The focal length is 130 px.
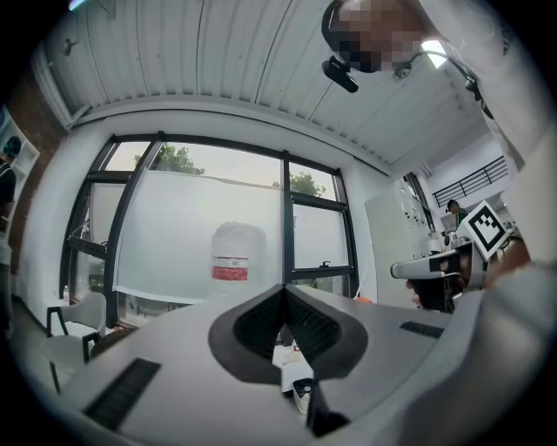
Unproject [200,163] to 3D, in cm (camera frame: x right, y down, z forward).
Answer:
(-89.9, -64.6, 128.3)

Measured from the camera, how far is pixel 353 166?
5.416 ft

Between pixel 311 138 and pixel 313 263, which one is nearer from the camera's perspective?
pixel 313 263

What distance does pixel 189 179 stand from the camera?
1.179m

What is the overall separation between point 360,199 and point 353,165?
547 mm

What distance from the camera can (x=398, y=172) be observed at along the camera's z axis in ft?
6.202

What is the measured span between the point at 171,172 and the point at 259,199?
1029 millimetres

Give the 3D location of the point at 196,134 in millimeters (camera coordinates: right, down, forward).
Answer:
(-1035, -1061, 1285)

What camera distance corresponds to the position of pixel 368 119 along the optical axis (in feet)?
4.337

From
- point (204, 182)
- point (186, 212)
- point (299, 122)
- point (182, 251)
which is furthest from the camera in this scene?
point (299, 122)

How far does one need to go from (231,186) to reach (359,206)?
153.5 cm

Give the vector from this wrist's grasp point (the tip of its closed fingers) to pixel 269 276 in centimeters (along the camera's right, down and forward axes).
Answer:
(-10.7, 46.6, 103.9)

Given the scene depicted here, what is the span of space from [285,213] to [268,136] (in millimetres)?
989

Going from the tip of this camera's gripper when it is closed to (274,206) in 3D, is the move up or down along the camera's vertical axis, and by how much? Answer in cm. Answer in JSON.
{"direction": "up", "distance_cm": 19.8}

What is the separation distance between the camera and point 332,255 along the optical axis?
1.426 meters

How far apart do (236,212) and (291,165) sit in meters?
1.007

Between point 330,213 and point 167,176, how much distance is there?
1935 mm

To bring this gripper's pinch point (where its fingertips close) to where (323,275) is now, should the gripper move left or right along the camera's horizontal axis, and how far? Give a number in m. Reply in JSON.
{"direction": "right", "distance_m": 0.446}

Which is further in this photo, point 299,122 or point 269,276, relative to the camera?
point 299,122

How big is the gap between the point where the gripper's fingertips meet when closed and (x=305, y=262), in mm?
1258

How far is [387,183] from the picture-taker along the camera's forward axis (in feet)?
6.443

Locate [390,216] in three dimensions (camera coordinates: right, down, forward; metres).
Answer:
(1.136, -0.040, 1.118)

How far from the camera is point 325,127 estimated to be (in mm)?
1524

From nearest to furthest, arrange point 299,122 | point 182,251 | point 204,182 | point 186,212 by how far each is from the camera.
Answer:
point 182,251 → point 186,212 → point 204,182 → point 299,122

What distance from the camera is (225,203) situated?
123.3cm

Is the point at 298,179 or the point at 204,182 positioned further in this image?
the point at 298,179

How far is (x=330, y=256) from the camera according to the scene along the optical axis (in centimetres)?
141.2
